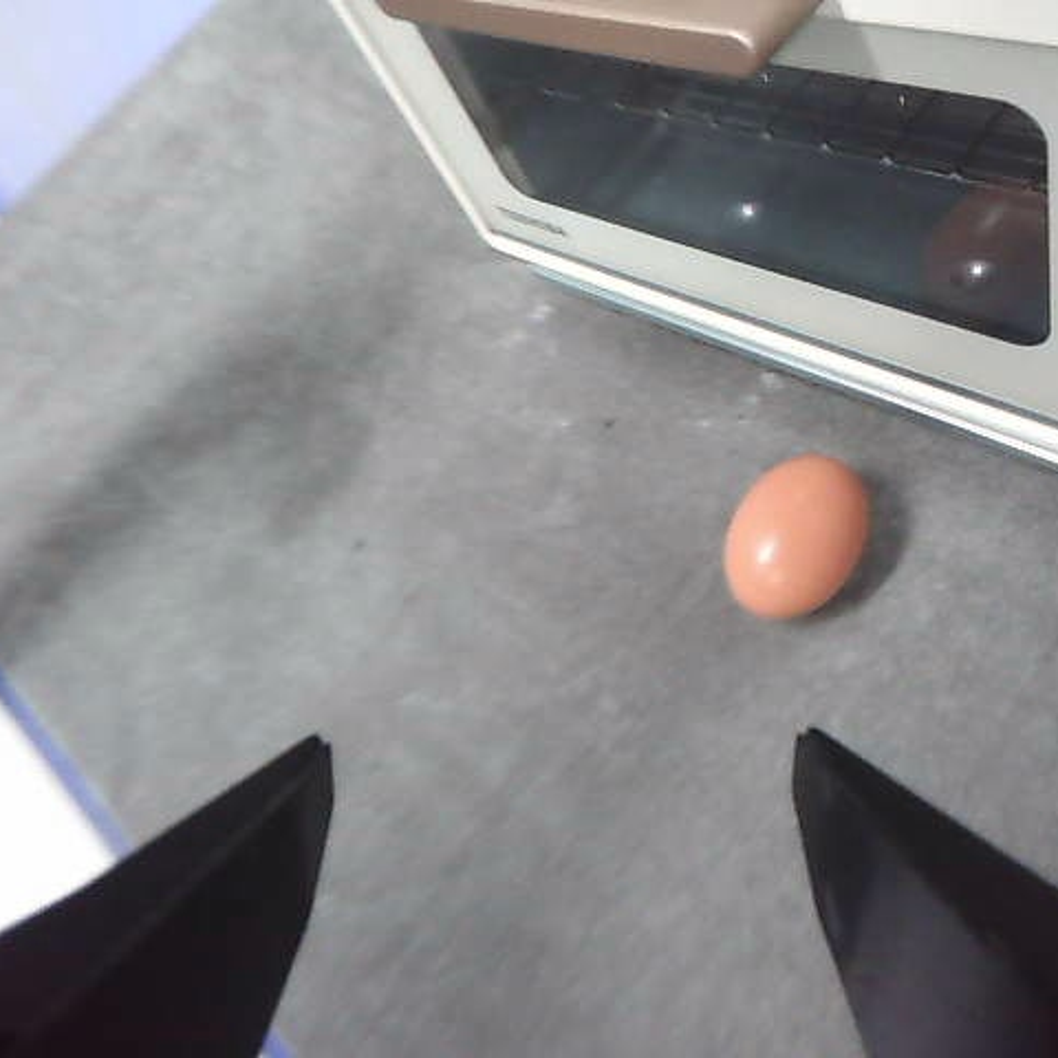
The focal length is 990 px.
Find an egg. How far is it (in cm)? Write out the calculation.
Position in the image: (796, 534)
Edge pixels: (758, 613), (835, 459)
Size in pixels = √((835 - 758)² + (613 - 459)²) = 172 px
Real size ≈ 5.7 cm
Depth = focal length × real size / size in pixels = 990 × 5.7 / 172 = 32.8 cm
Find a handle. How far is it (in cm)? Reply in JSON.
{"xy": [728, 38], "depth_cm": 21.2}
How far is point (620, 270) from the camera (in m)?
0.416
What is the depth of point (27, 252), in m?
0.689
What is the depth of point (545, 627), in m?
0.382
